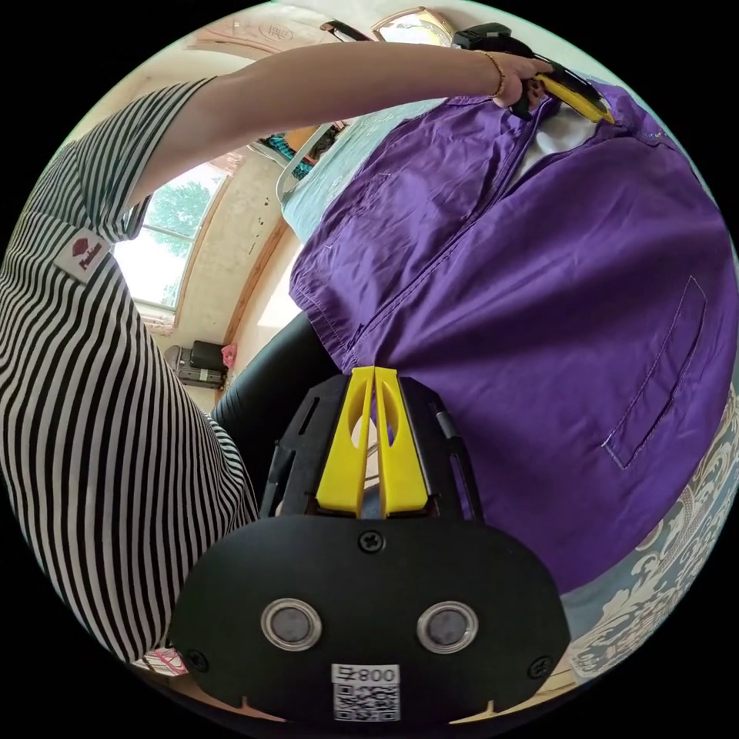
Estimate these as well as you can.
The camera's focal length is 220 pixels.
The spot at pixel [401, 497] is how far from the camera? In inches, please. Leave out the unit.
2.4

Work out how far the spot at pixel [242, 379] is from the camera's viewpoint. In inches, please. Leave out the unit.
12.5

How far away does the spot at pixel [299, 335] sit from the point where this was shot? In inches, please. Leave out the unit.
12.2

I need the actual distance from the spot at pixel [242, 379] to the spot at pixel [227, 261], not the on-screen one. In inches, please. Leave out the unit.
122.1

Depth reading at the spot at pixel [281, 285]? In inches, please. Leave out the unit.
80.1

